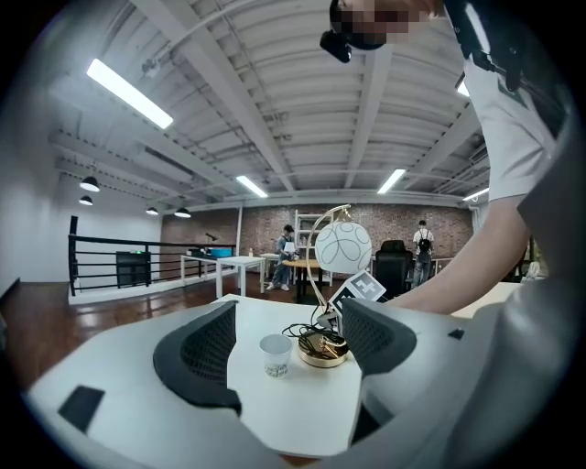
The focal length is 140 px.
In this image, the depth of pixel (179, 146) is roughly 2.11 metres.
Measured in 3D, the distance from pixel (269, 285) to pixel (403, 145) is 4.19 metres.
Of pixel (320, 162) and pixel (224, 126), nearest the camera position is pixel (224, 126).
